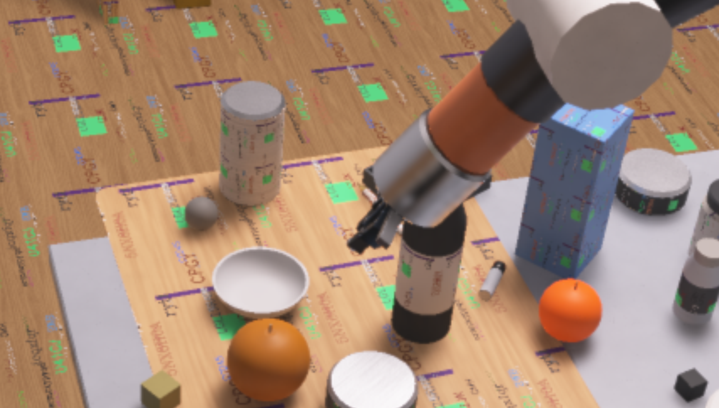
From this vantage point, how far off is the ball at x=201, y=213, in metres? Reply in plain English. Along the camera's viewing axis, the ball at x=201, y=213 is 1.57m out.
Depth of the spot at x=244, y=90 from the viewer, in metres? Reply in plain English. The estimated depth of the spot at x=244, y=90 from the camera is 1.58m.
Not the pixel distance, the real one: how far is the bottle at x=428, y=279 from the ball at x=201, y=213, in metres? Reply in plain English. The Euclidean distance from the bottle at x=428, y=279 to the ball at x=201, y=213 measures 0.27m.
